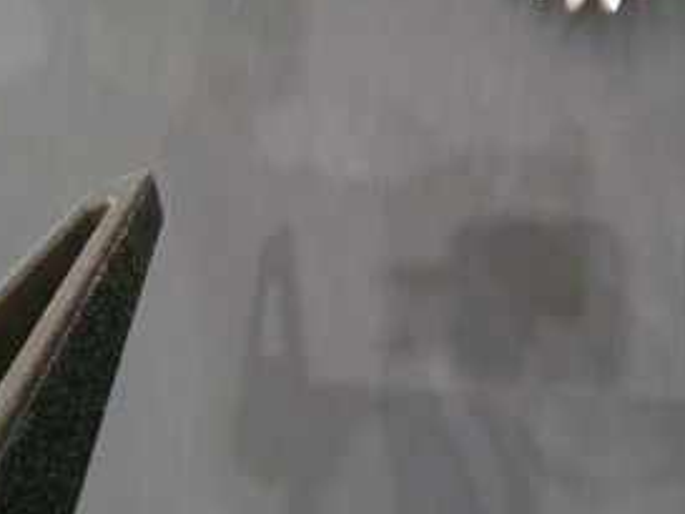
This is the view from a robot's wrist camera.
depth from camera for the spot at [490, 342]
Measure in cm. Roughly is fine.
20 centimeters

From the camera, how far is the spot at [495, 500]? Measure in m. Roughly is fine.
0.21 meters

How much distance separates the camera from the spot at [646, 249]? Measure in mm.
200 millimeters

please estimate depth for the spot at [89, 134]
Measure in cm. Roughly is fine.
22 centimeters

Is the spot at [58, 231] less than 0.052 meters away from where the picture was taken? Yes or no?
no

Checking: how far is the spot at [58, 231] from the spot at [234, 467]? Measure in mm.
118 millimeters

